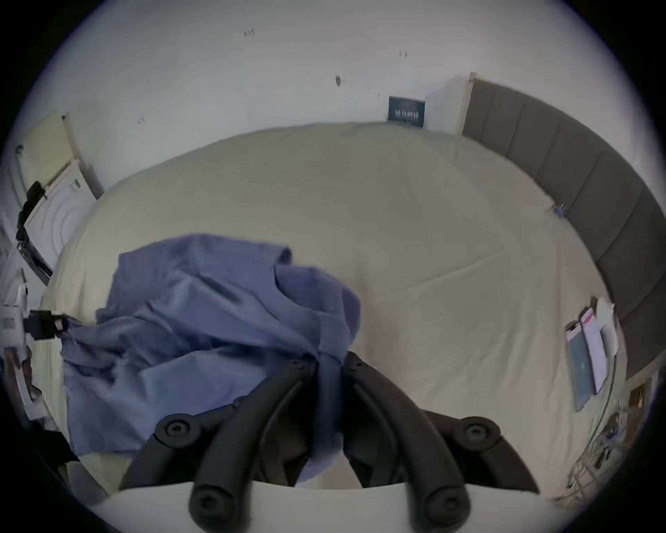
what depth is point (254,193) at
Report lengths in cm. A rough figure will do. 30
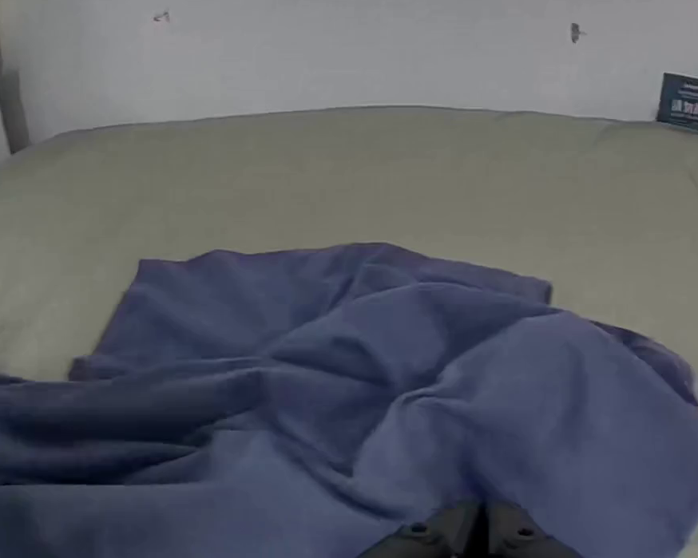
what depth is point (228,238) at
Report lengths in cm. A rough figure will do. 43
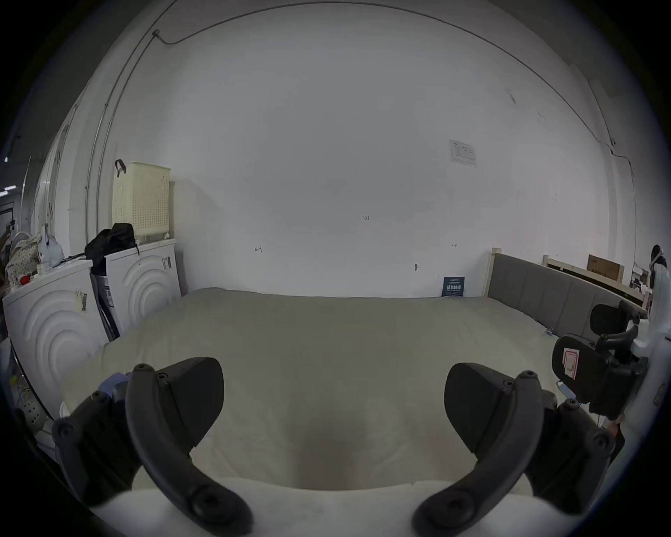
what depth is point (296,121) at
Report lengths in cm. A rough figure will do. 96
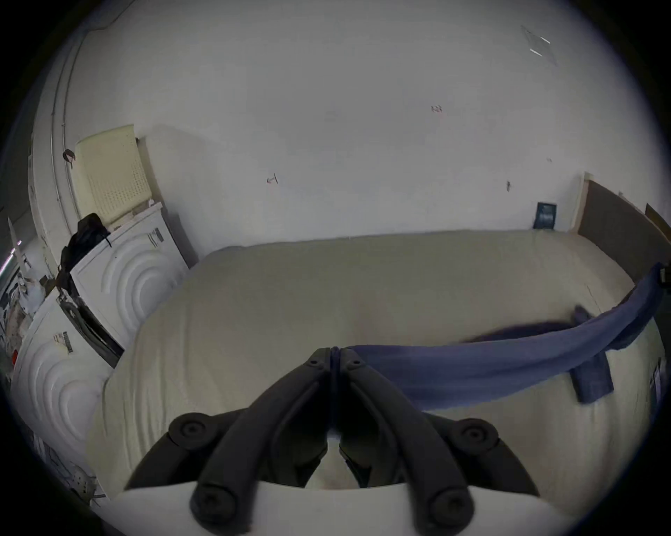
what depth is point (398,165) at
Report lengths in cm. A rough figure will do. 62
